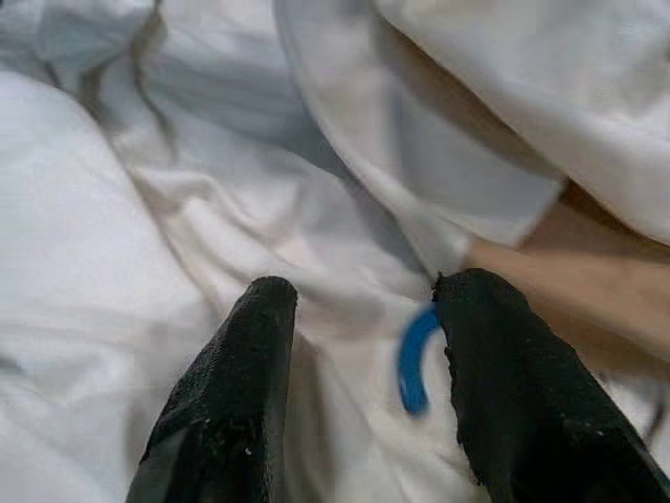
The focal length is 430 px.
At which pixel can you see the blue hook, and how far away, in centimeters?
(415,363), 10.2 centimeters

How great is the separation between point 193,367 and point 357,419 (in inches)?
1.71

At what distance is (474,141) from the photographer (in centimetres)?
9.7

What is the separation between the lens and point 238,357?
6.9 cm

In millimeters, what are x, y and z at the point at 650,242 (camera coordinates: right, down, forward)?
(73, -1, 97)

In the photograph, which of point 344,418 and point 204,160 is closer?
point 344,418

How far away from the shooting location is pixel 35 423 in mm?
84

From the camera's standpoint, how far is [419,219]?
103 mm

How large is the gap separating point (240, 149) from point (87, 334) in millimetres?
73

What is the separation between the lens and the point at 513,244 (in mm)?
102

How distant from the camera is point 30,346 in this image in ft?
0.30

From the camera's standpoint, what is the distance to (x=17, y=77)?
14.0 cm

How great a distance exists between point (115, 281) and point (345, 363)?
0.06 metres

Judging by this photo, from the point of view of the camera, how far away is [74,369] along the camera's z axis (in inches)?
3.57

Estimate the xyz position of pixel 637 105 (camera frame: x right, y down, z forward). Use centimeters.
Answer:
(6.0, -2.8, 8.3)

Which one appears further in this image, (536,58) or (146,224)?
(146,224)

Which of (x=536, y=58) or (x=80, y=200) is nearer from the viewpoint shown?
(x=536, y=58)

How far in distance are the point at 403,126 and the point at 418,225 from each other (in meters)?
0.03
